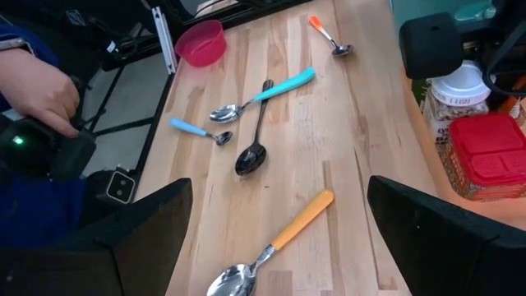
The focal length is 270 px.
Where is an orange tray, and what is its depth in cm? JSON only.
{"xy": [505, 210], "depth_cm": 25.7}
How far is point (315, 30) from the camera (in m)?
0.52
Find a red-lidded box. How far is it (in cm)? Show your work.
Pixel: (485, 153)
Edge pixels: (484, 115), (484, 199)
Size in the image = 199 - 115 = 84 px
Real size ≈ 7.3 cm
Depth = focal length * real size / size in the image = 270 * 7.3 / 84 = 23.5 cm
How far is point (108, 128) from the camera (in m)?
2.21
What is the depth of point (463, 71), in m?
0.23
